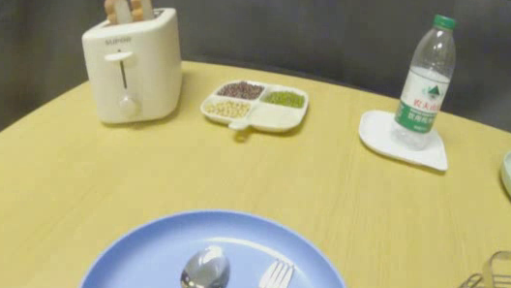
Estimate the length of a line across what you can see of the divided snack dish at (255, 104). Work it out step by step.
Actual span ≈ 16.3 cm
Edges: (203, 102), (307, 110)
Span in the image = √((307 − 203)² + (110 − 102)²) = 104 px
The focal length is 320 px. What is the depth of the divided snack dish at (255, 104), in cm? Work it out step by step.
Depth = focal length × actual span ÷ span in the image = 320 × 16.3 ÷ 104 = 50.2 cm
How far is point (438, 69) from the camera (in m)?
0.361
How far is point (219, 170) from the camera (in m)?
0.373
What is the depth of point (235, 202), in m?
0.333
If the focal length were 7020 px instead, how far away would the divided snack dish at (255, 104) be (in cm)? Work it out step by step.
Depth = focal length × actual span ÷ span in the image = 7020 × 16.3 ÷ 104 = 1100.2 cm
